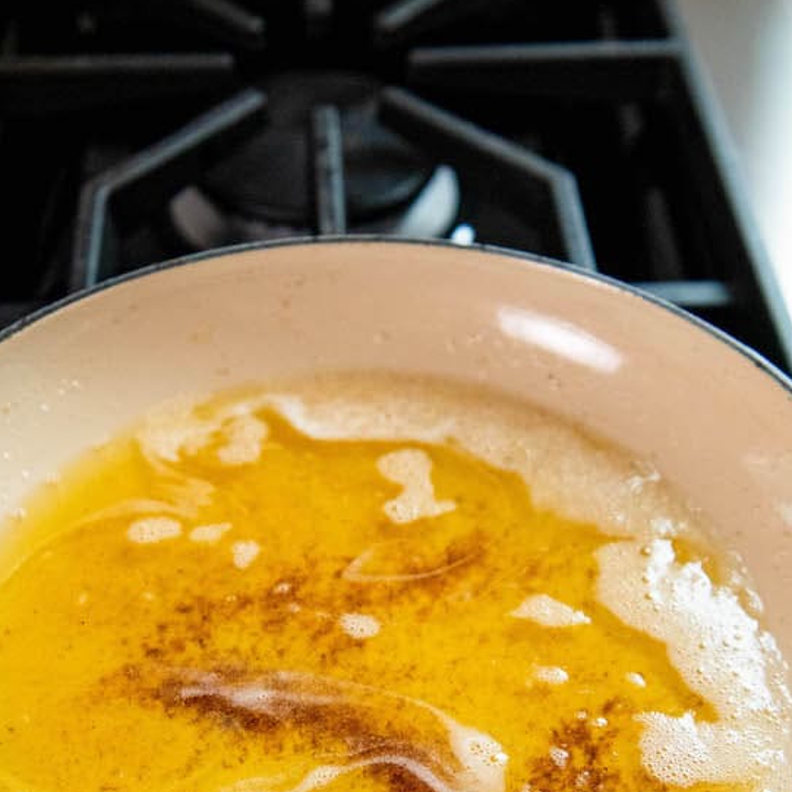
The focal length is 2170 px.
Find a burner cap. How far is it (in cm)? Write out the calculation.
Pixel: (290, 155)
Endpoints: (211, 170), (432, 160)
Apparent size = √((432 - 211)² + (170 - 160)²) = 221 px
Physical size ≈ 7.0 cm
Depth = focal length · physical size / apparent size = 2170 · 7.0 / 221 = 68.7 cm
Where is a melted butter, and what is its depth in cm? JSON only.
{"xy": [347, 718], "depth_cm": 55.1}
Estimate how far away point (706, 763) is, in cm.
53.7
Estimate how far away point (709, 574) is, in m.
0.577
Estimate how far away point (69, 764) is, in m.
0.540
